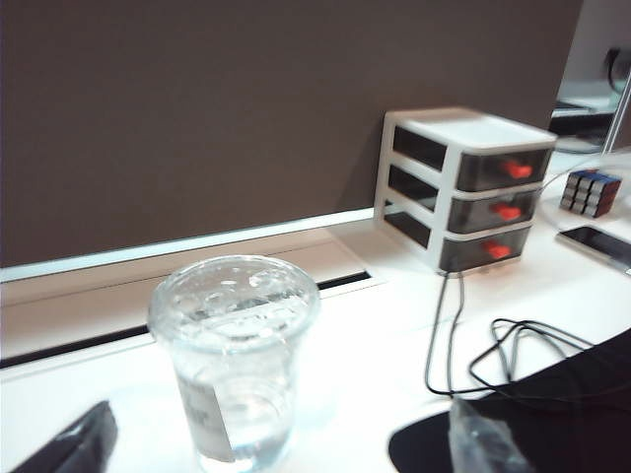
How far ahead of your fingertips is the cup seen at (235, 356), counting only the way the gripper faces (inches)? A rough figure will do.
around 4 in
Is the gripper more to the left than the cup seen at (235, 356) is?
no
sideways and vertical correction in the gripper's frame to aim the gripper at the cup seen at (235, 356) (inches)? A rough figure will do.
left by 1 in / down by 3 in
